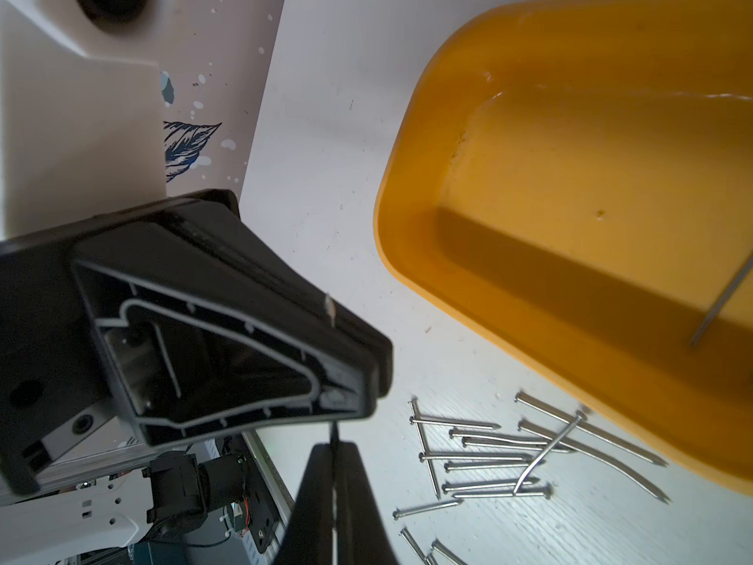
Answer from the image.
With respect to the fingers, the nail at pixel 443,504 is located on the right.
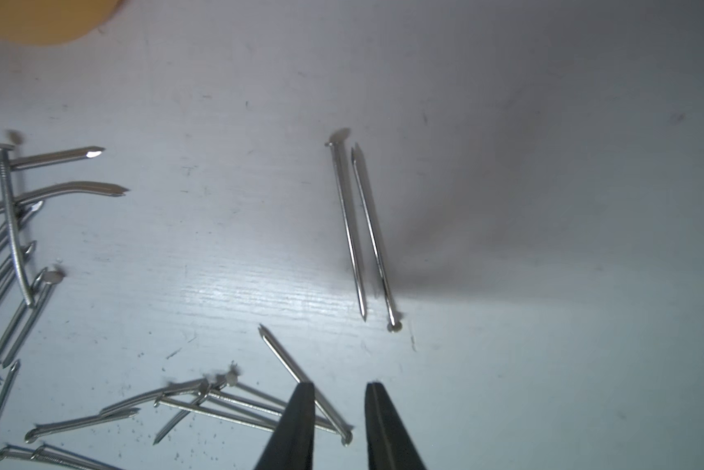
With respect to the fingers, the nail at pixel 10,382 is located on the left.
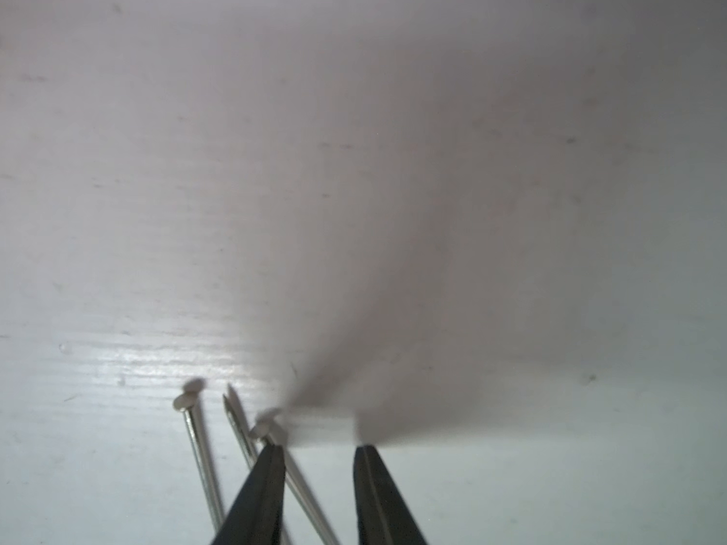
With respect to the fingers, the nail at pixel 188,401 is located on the left.
